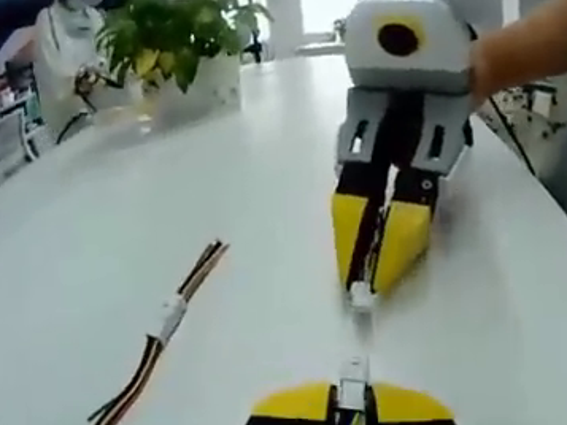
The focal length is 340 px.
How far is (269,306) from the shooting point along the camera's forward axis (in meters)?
0.185

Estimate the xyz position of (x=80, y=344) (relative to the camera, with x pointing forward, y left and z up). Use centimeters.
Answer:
(18.0, 13.9, -8.2)

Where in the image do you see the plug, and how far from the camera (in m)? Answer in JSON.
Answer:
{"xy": [361, 298], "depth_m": 0.157}

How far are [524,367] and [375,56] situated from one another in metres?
0.186

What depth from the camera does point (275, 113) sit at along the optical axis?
22.89 inches

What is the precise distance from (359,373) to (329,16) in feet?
17.539

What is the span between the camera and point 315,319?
17.1cm

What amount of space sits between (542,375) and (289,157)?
0.323m

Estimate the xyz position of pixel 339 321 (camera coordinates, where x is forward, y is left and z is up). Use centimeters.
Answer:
(16.7, -2.8, -5.7)

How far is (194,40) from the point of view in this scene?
606 millimetres

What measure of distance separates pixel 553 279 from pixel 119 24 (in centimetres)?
80.1

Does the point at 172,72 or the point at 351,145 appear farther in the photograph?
the point at 172,72

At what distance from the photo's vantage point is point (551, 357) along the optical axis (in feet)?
0.363

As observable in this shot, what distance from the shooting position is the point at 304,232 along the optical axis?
0.243 meters

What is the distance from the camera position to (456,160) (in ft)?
0.537

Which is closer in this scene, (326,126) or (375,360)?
(375,360)

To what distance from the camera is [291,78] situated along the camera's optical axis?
977 millimetres

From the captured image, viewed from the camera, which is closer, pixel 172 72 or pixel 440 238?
pixel 440 238

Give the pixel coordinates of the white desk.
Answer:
(42,295)
